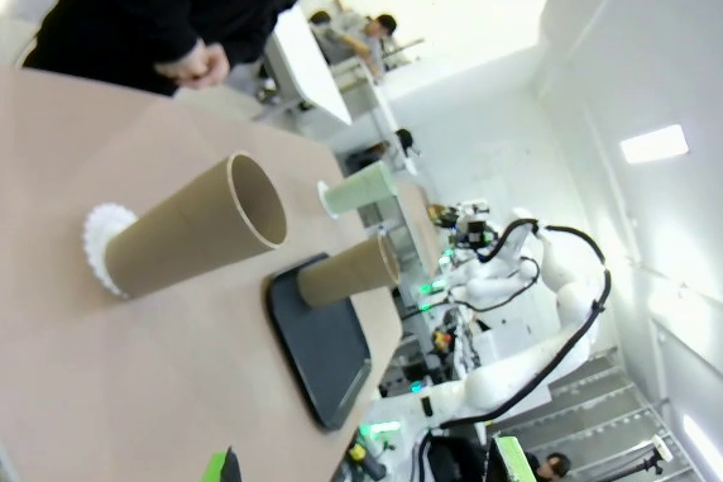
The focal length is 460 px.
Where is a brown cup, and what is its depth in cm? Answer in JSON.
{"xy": [225, 218], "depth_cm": 33.5}
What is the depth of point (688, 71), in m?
1.997
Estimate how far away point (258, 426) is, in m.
0.536
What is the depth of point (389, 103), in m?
3.963
